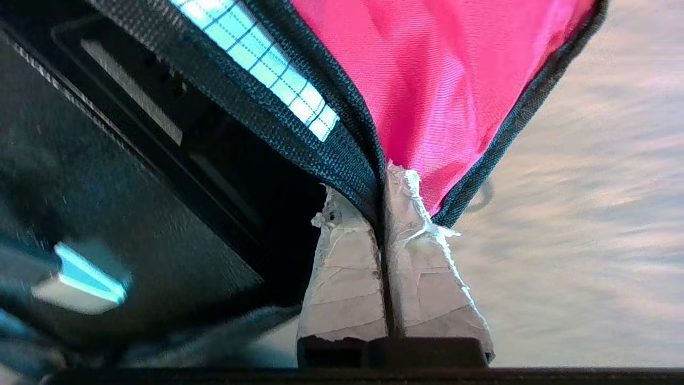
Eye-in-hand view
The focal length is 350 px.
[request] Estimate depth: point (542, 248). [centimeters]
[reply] 27.5 centimeters
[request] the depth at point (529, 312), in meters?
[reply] 0.330 meters
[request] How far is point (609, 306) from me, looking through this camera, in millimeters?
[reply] 313 millimeters
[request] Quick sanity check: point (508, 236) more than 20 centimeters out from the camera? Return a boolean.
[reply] true
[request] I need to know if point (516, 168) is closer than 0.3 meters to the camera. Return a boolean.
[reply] true
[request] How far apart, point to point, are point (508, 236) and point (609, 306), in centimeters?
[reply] 14.1 centimeters
